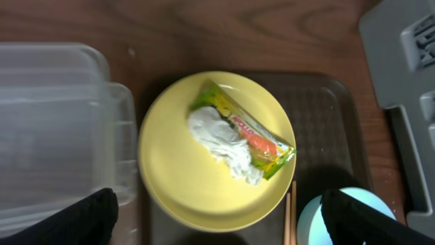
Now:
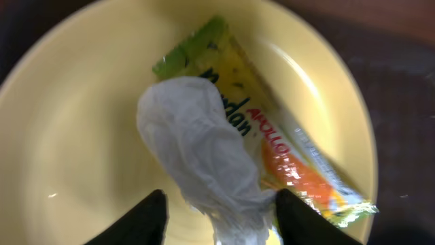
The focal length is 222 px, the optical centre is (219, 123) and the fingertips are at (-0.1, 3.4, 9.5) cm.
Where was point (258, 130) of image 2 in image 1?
[238, 125]
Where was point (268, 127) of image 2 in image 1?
[242, 124]
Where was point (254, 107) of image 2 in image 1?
[234, 116]
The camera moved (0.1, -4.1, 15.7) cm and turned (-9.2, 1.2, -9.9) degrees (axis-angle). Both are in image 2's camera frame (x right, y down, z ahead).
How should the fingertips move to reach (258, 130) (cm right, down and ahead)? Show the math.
Same point in image 1: (238, 125)
Lens distortion: small
With the camera's turn undone = (238, 125) rotated by (9.2, -1.2, 9.9) degrees = (236, 92)
Parallax in y = 92 - 130 = -38 px
Pixels from centre = 92 - 123 = -31 px
Depth = (focal length · move down - pixels from centre · move ahead) / parallax = (222 · (-4.1) - (-31) · 15.7) / (-38) = (-910.2 - (-486.7)) / (-38) = -423.5 / (-38) = 11.1 cm
Right of the camera = (x - centre x) · depth / focal length = (258 - 219) · 11.1 / 222 = 1.9 cm
Down from the camera = (y - centre y) · depth / focal length = (130 - 123) · 11.1 / 222 = 0.4 cm
From the fingertips = (right, down, depth) - fingertips = (1.9, 0.4, 11.1) - (-0.1, 3.4, 9.5) = (2.0, -3.0, 1.6) cm
Between the fingers? no
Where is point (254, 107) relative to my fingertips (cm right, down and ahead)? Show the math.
Same point in image 1: (234, 116)
Lens distortion: small, but there's too little parallax to triangulate reliably
Depth ≈ 10.8 cm
Right of the camera = (x - centre x) · depth / focal length = (254 - 219) · 10.8 / 222 = 1.7 cm
Down from the camera = (y - centre y) · depth / focal length = (107 - 123) · 10.8 / 222 = -0.8 cm
From the fingertips = (right, down, depth) - fingertips = (1.7, -0.8, 10.8) - (-0.1, 3.4, 9.5) = (1.8, -4.2, 1.3) cm
Between the fingers? no
